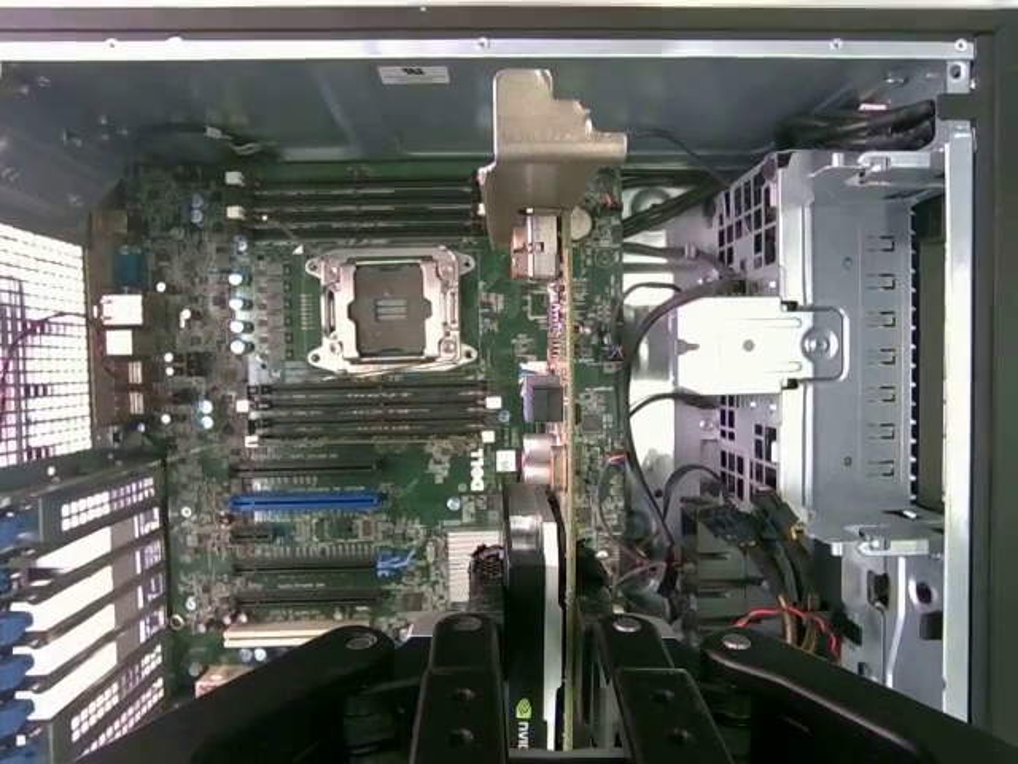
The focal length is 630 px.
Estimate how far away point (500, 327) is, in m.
0.39
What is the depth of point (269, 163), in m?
0.37
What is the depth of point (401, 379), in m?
0.38
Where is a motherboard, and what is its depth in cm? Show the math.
Pixel: (347, 370)
Edge pixels: (133, 427), (614, 402)
Apparent size = √((614 - 133)² + (427 - 402)²) = 482 px
Physical size ≈ 29.1 cm
Distance = focal length · physical size / apparent size = 630 · 29.1 / 482 = 38.0 cm
